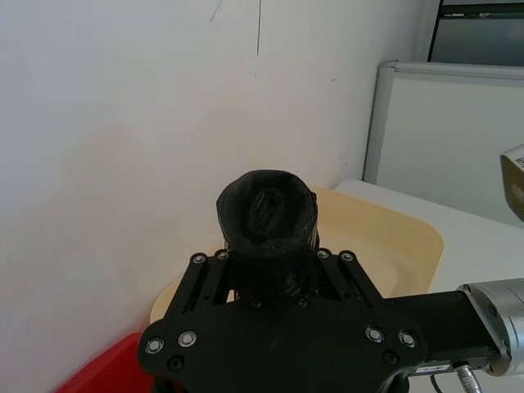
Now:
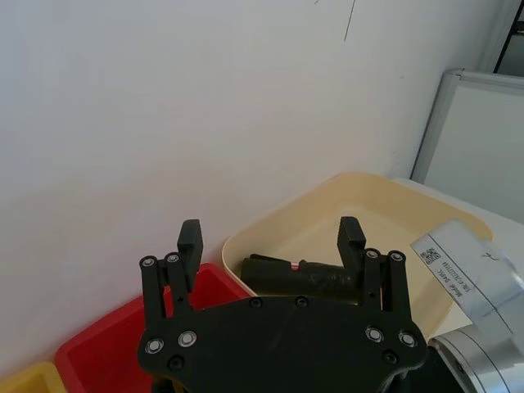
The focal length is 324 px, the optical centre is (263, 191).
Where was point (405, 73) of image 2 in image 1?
[337, 74]
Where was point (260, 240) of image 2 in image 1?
hidden
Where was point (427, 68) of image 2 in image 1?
[360, 65]
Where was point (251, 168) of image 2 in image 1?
[168, 215]
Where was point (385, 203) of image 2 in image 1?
[334, 216]
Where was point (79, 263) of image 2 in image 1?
out of view
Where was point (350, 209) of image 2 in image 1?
hidden
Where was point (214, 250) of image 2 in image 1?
[142, 316]
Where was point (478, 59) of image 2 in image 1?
[411, 47]
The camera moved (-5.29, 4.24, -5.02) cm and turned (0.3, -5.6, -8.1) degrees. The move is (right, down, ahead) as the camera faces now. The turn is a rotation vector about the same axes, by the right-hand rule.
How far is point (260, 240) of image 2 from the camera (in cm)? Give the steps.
Same point in image 1: hidden, so can't triangulate
Depth: about 45.4 cm
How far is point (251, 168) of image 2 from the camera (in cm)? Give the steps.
Same point in image 1: (168, 215)
Lens distortion: small
With the camera's turn undone = (168, 215) rotated by (-0.3, 5.6, 8.1) degrees = (199, 205)
Shift in x = 199 - 251 = -52 px
Pixels from centre = 199 - 263 = -64 px
Depth = (focal length * move right - pixels from centre * move ahead) / shift = (324 * (-5.29) - (-64) * (-5.02)) / (-52) = (-1713.96 - 321.28) / (-52) = -2035.24 / (-52) = 39.1 cm
